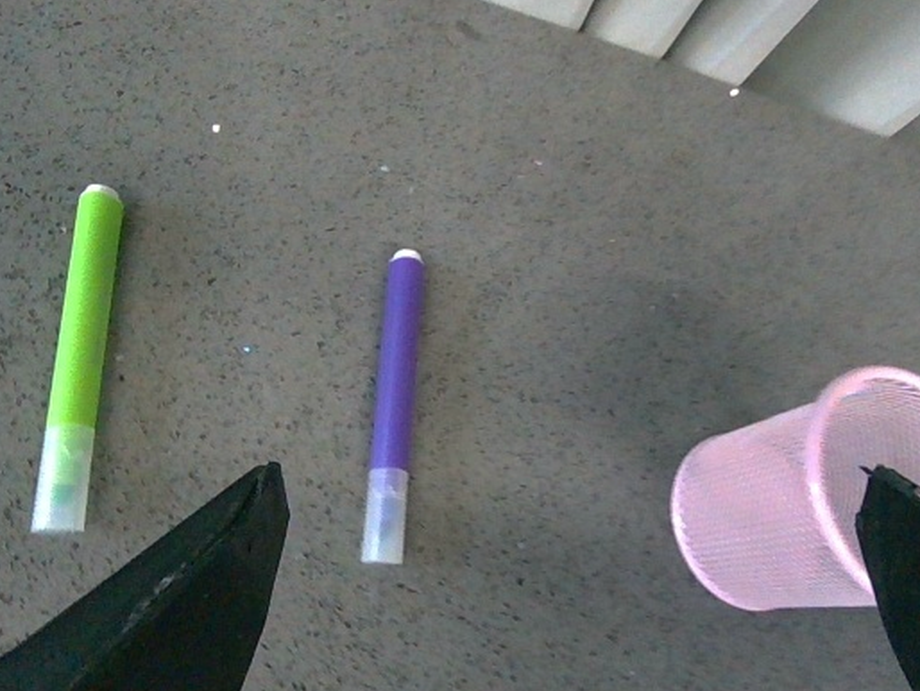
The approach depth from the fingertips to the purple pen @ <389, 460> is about 5.5 inches.
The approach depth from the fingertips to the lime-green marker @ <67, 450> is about 4.5 inches.
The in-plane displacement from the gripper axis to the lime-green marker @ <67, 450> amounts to 6.2 inches left and 3.2 inches down.
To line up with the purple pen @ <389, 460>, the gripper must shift left.
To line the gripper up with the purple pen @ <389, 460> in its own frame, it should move 2.1 inches left and 4.2 inches down.
